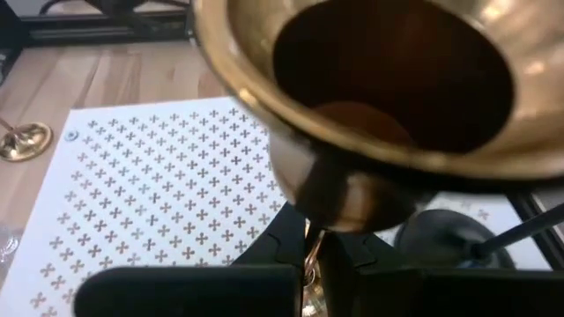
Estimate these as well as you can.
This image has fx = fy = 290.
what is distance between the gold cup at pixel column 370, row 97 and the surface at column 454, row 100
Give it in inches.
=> 0.8
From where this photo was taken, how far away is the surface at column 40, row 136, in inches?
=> 15.7
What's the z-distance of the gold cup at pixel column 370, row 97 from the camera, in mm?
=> 80
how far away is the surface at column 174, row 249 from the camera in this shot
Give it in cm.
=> 17.0
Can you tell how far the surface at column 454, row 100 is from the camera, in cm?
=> 7.3
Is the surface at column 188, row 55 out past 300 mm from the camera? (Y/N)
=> Y.
